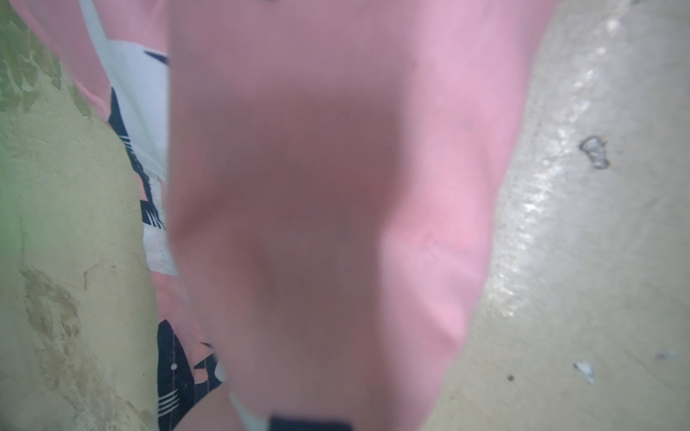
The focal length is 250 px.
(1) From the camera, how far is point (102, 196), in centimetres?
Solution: Approximately 15.7 centimetres.
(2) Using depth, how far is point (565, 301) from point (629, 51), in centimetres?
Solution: Approximately 8.1 centimetres.
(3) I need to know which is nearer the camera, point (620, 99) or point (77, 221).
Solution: Point (620, 99).
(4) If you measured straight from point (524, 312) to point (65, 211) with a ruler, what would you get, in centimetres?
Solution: Approximately 28.6 centimetres.
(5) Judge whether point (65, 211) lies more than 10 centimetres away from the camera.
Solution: Yep.
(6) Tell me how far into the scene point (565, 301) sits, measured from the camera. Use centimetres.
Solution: Approximately 10.0 centimetres.
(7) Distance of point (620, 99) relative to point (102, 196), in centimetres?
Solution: Approximately 25.8 centimetres.
